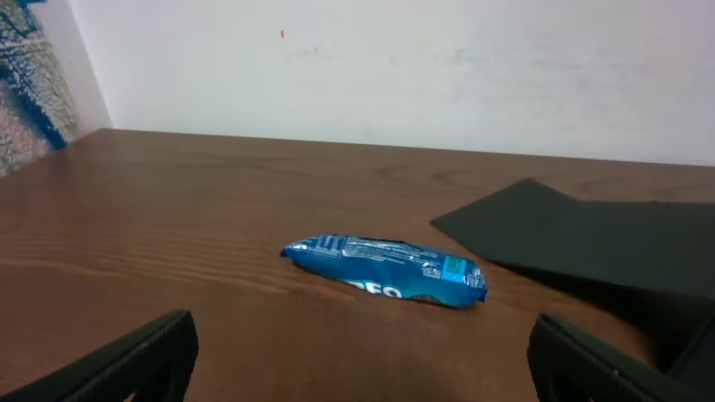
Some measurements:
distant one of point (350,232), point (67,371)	point (350,232)
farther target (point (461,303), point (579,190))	point (579,190)
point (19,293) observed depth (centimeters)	32
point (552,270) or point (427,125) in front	point (552,270)
